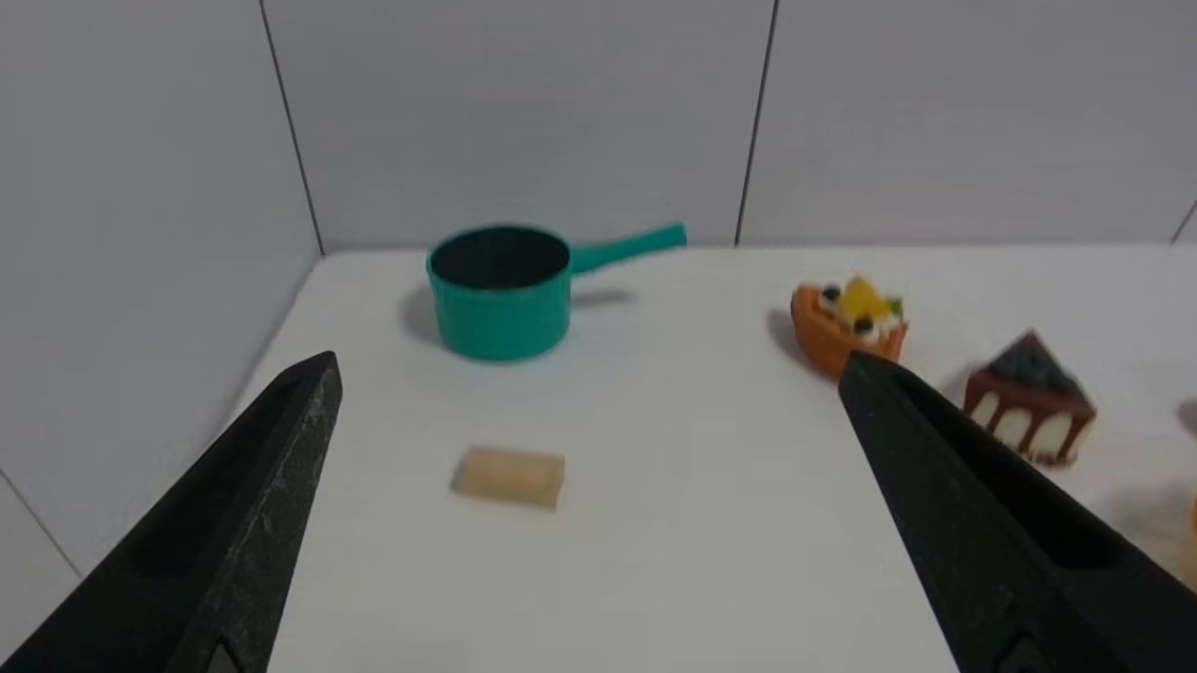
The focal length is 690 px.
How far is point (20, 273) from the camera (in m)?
0.309
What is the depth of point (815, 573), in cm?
37.3
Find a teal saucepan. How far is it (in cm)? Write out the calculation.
Location: (503, 269)
Edge pixels: (556, 236), (558, 343)
Size in the image = √((558 − 556)² + (343 − 236)²) = 107 px
Physical size ≈ 8.8 cm
Depth = focal length × physical size / size in the image = 690 × 8.8 / 107 = 56.7 cm
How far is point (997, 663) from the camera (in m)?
0.082
